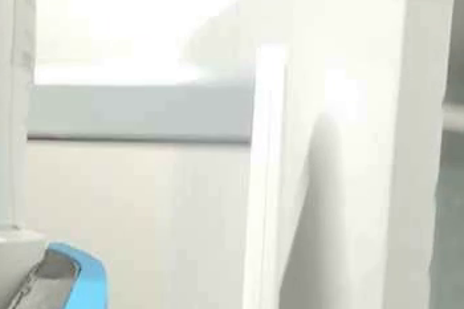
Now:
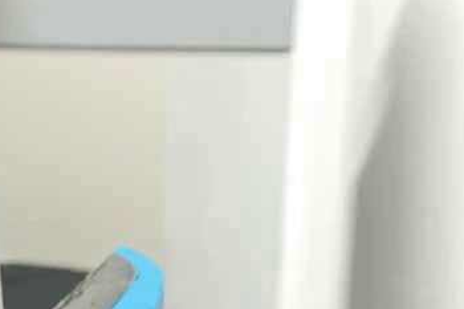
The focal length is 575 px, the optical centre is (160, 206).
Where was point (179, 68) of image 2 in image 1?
[179, 200]
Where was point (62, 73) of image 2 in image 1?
[73, 230]
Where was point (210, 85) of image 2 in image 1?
[202, 205]
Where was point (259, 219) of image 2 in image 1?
[235, 283]
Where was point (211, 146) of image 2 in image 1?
[202, 246]
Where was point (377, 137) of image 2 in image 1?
[303, 207]
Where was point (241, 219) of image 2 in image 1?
[223, 289]
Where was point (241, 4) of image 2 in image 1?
[224, 120]
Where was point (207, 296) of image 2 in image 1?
out of view
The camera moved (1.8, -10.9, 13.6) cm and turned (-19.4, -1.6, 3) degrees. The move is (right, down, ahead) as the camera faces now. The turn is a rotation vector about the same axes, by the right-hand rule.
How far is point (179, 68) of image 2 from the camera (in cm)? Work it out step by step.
Match in image 1: (179, 200)
Lens distortion: small
Corrected for the turn = (179, 200) rotated by (19.4, 1.6, -3) degrees = (191, -5)
Parallax in y = -5 − 68 = -73 px
Pixels from centre = -5 − 206 = -211 px
Depth = (focal length × move down − pixels from centre × move ahead) / parallax = (575 × (-10.9) − (-211) × 13.6) / (-73) = (-6267.5 − (-2869.6)) / (-73) = -3397.9 / (-73) = 46.5 cm
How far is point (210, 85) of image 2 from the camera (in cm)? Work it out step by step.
Match in image 1: (202, 205)
Lens distortion: small
Corrected for the turn = (202, 205) rotated by (19.4, 1.6, -3) degrees = (216, -1)
Parallax in y = -1 − 85 = -86 px
Pixels from centre = -1 − 206 = -207 px
Depth = (focal length × move down − pixels from centre × move ahead) / parallax = (575 × (-10.9) − (-207) × 13.6) / (-86) = (-6267.5 − (-2815.2)) / (-86) = -3452.3 / (-86) = 40.1 cm
